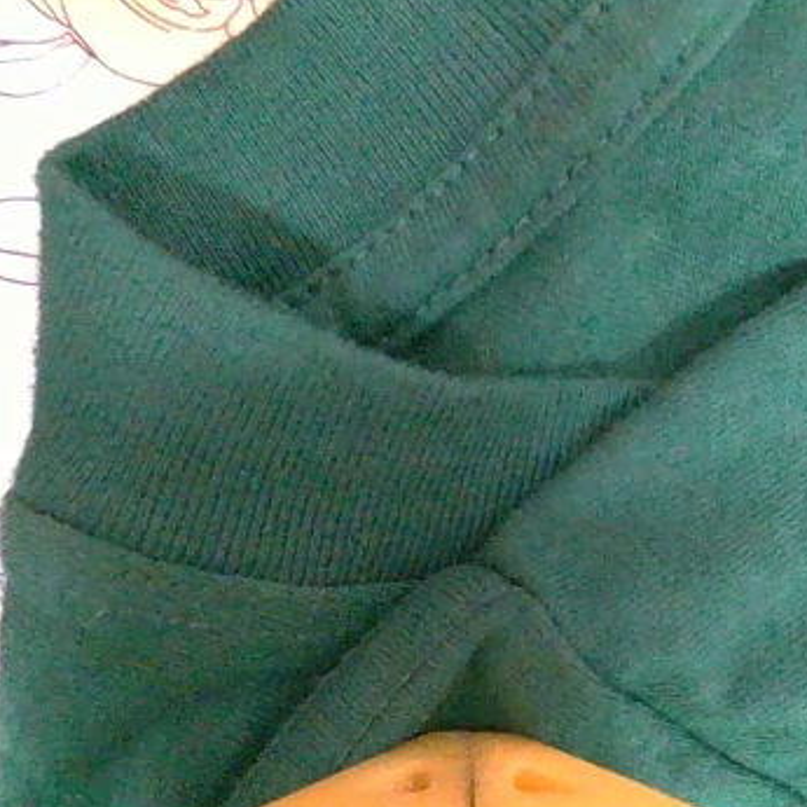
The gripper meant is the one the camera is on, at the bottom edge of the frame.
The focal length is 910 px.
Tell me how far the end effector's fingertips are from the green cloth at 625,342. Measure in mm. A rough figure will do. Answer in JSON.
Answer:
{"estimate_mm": 47}
